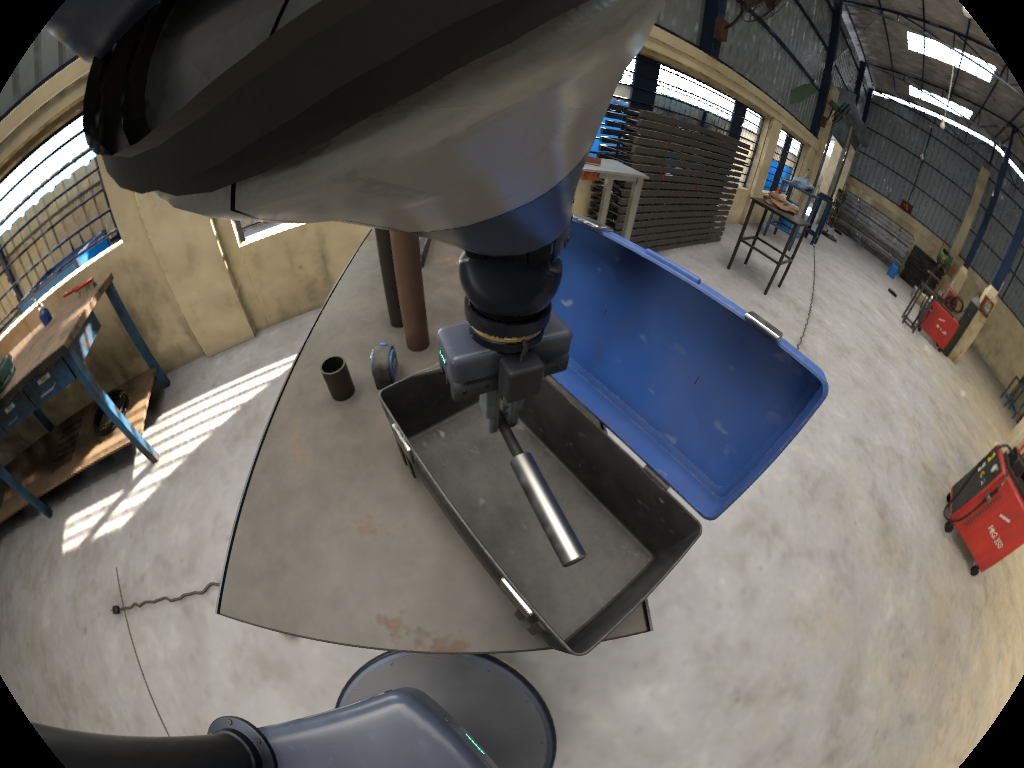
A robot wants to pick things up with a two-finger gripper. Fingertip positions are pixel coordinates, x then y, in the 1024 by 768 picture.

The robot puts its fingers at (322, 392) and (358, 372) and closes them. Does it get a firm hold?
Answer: Yes

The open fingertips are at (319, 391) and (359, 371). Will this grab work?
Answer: Yes

